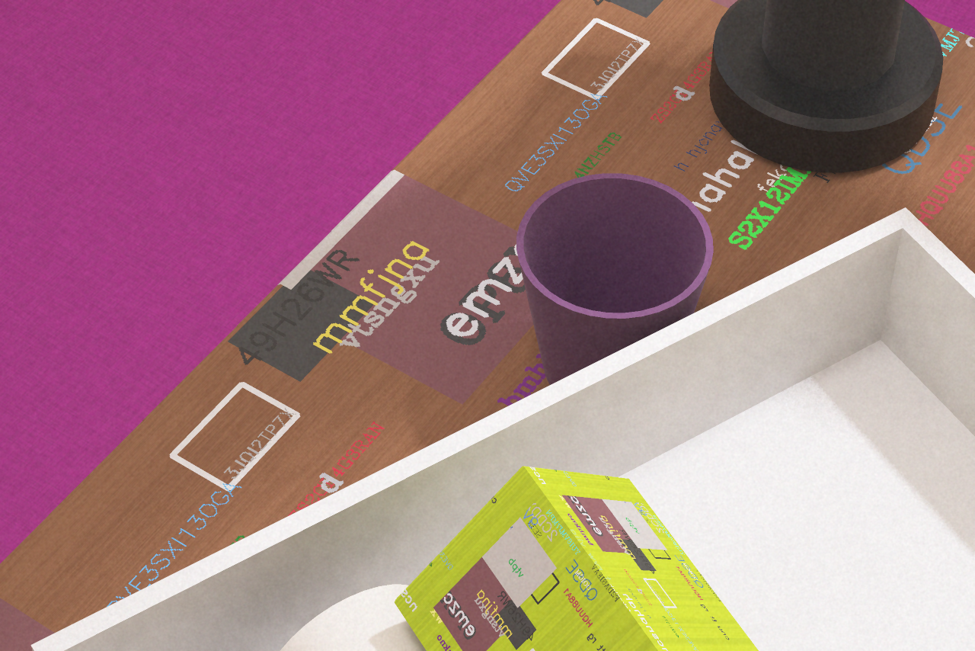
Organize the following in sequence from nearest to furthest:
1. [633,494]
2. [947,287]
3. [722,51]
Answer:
[633,494] → [947,287] → [722,51]

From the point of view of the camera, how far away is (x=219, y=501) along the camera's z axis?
0.941 metres

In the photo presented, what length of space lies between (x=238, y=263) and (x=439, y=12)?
388 mm

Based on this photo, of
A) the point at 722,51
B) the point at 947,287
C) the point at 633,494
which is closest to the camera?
the point at 633,494

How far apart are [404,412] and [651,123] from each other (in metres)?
0.210

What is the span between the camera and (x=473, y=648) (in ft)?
2.552

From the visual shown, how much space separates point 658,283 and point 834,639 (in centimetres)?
17.8

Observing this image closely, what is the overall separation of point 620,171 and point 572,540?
339mm

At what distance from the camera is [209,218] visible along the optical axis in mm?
2122

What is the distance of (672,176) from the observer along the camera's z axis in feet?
3.485

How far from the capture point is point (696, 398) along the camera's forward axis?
0.937m

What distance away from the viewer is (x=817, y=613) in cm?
90.0

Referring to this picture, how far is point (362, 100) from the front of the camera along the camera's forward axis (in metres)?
2.224

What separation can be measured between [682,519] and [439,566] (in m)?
0.171

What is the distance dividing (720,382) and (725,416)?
2.7 centimetres

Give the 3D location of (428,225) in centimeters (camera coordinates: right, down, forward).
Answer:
(-2.7, -4.6, 104.3)

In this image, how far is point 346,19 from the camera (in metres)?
2.301

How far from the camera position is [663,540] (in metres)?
0.811

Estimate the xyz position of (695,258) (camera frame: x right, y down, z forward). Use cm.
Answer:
(8.7, -2.8, 94.5)

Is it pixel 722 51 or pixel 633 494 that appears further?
pixel 722 51

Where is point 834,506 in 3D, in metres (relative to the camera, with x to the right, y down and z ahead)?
(0.143, 0.075, 0.934)

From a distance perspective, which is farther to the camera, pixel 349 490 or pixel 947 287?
pixel 947 287
